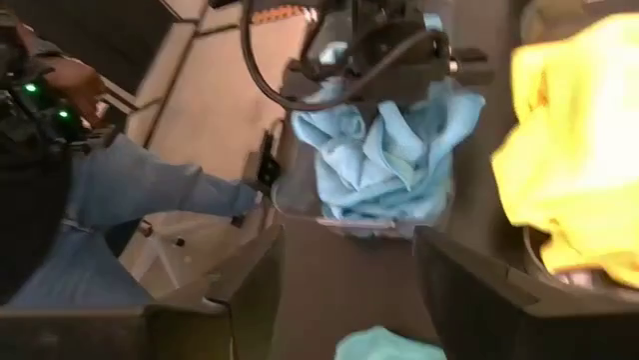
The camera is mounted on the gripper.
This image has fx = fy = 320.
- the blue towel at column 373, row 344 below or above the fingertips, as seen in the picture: below
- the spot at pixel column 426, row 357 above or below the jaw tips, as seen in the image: below
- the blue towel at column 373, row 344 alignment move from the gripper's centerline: 4 cm to the right / 18 cm down
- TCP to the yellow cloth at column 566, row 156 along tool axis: 10 cm
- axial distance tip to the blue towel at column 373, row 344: 12 cm
